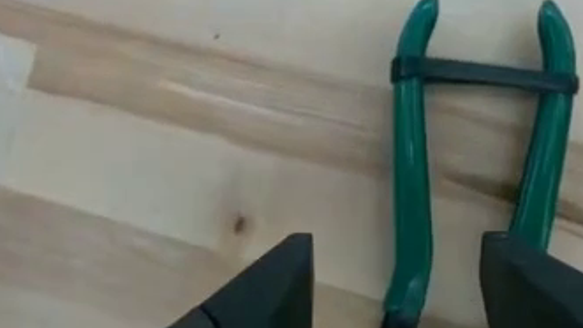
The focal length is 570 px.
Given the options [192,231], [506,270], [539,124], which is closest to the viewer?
[506,270]

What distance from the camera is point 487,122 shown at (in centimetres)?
16.0

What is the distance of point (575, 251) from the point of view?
0.156 meters

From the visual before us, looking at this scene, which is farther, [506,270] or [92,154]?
[92,154]

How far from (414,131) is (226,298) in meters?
0.091

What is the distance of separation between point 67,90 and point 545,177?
0.140m

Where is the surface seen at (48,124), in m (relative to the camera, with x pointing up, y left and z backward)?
(0.012, 0.072, -0.180)

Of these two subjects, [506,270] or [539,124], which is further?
[539,124]

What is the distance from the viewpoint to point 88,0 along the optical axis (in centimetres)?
17.8

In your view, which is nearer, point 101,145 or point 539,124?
point 539,124

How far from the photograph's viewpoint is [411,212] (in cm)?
15.5

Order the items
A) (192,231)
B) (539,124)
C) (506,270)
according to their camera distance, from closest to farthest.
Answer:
(506,270), (539,124), (192,231)

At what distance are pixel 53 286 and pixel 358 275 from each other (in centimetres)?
9.1

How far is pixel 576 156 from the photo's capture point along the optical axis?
156 mm

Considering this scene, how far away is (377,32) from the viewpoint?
16.5cm

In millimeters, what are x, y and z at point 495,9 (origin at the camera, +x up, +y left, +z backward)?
(44, -59, -160)

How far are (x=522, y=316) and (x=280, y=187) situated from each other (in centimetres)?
9.4

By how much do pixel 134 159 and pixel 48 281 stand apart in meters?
0.045

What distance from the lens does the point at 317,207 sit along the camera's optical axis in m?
0.167

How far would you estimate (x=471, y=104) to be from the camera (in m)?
0.161

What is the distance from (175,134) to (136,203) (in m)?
0.023

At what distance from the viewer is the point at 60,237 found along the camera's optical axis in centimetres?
17.9

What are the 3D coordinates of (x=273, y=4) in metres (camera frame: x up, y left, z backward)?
(0.047, 0.005, -0.169)
